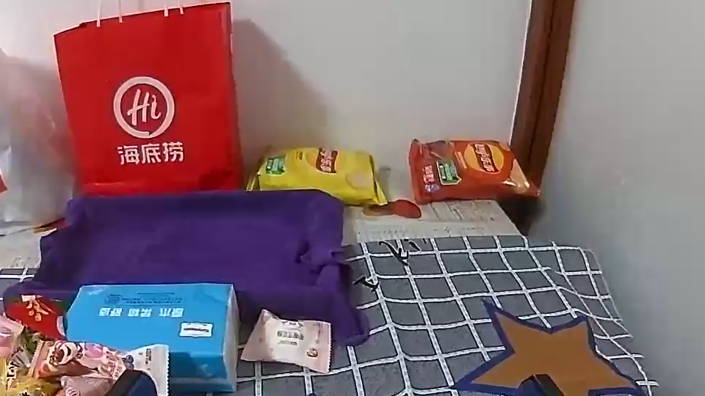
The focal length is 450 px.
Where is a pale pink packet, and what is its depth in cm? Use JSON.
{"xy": [288, 342], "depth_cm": 39.6}
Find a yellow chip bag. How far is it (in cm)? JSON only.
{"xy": [341, 173], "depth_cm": 63.4}
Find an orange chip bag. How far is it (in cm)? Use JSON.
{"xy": [456, 170], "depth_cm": 65.7}
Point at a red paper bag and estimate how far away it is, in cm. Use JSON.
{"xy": [150, 100], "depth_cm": 52.0}
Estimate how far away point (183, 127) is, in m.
0.546
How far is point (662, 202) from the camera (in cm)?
43.2
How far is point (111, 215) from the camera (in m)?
0.559
